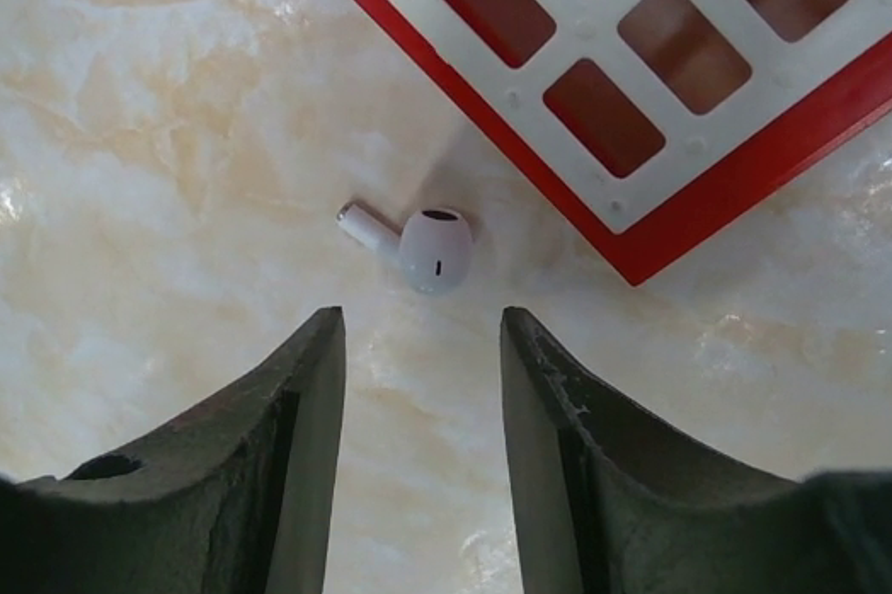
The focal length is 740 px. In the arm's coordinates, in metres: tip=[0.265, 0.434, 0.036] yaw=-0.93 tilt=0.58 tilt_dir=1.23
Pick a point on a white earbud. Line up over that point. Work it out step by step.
White earbud: at (429, 252)
Where the gripper would land: (435, 301)
Gap right in the image ≈ -0.001 m
Gap up in the image ≈ 0.012 m
Image right, in the arm's axes = (cos(yaw), sin(yaw)) = (cos(-0.93), sin(-0.93)) = (0.598, -0.802)
Image up, in the arm's axes = (-sin(yaw), cos(yaw)) = (0.802, 0.598)
Move = gap right · image right + gap up · image up = -0.001 · (0.598, -0.802) + 0.012 · (0.802, 0.598) = (0.009, 0.008) m
Target = tip + move = (0.265, 0.434) + (0.009, 0.008) = (0.274, 0.442) m
Distance to move = √(0.009² + 0.008²) = 0.012 m
Lined up already (within 0.02 m)? 0.012 < 0.02, so yes
